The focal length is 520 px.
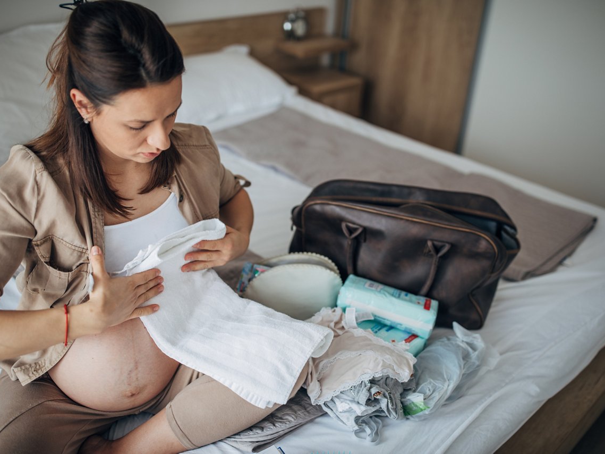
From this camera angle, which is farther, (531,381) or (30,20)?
(30,20)

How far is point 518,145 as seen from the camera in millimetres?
2784

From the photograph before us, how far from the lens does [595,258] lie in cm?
158

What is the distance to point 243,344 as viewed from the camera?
0.92 metres

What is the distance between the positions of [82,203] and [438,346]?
0.79 meters

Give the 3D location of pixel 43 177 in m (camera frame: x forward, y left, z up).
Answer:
(0.84, 0.42, 0.08)

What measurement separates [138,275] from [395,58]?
8.74ft

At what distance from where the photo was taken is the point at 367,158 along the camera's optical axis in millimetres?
2070

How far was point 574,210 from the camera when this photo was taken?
1784 mm

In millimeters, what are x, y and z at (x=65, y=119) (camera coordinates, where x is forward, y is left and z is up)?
(864, 395, 179)

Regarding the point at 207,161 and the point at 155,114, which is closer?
the point at 155,114

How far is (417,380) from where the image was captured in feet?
3.47

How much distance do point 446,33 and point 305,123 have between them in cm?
110

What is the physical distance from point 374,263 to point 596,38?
1.88 meters

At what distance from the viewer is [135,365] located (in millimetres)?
926

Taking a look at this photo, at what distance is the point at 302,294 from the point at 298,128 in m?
1.25

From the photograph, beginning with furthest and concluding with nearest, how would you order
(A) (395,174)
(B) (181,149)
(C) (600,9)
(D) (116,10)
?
(C) (600,9) > (A) (395,174) > (B) (181,149) > (D) (116,10)

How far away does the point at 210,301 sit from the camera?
999 millimetres

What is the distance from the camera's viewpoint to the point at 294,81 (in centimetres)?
297

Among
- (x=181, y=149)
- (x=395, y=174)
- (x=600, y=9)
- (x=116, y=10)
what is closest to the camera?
(x=116, y=10)

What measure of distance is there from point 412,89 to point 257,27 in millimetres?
998

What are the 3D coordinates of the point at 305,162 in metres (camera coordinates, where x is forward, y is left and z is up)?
(2.00, -0.01, 0.25)

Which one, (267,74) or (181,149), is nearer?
(181,149)
